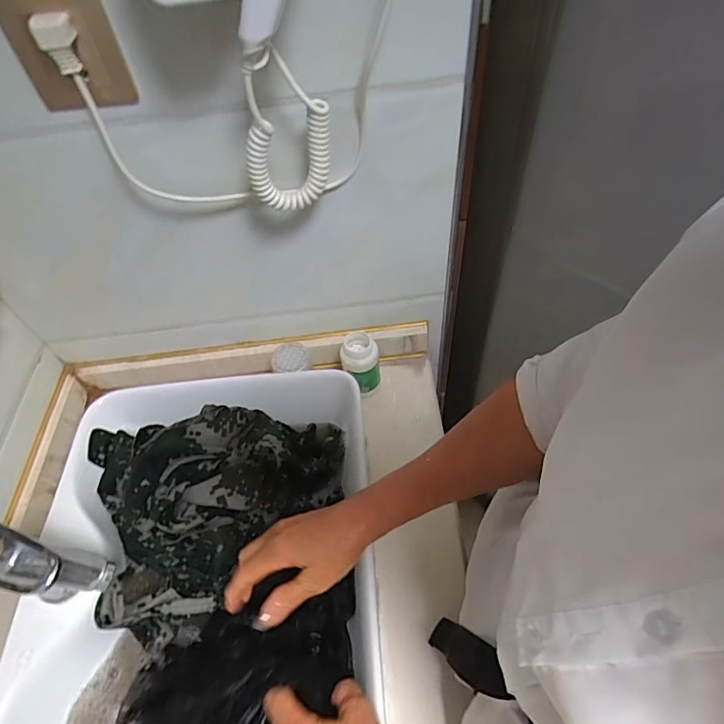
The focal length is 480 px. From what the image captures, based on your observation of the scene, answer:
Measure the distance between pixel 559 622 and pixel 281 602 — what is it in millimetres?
265

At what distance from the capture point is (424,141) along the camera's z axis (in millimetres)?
522

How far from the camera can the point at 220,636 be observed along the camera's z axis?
0.484 meters

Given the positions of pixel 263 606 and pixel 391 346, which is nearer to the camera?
pixel 263 606

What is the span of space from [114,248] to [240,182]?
194 millimetres

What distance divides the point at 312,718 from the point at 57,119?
0.570 metres

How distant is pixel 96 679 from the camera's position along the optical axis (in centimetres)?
50.9

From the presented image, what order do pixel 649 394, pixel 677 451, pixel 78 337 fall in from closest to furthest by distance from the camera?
pixel 677 451 < pixel 649 394 < pixel 78 337

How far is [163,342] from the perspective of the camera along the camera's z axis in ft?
2.423

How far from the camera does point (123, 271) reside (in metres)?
0.611

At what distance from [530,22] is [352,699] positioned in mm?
724

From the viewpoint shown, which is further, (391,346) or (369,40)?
(391,346)

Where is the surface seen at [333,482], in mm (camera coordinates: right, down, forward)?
(-35, 147, 587)

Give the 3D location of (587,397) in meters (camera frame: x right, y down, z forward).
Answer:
(0.143, 0.022, 0.305)

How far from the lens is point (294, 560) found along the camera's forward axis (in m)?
0.427

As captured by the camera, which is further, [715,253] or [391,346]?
[391,346]

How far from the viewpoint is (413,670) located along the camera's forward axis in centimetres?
56.0

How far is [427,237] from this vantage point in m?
0.647

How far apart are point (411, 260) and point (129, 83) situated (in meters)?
0.382

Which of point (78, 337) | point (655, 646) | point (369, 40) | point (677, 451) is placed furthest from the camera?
point (78, 337)

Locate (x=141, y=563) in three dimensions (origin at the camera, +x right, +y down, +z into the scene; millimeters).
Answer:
(-242, 221, 529)

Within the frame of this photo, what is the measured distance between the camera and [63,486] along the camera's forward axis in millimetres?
554

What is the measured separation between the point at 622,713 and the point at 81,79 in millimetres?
573
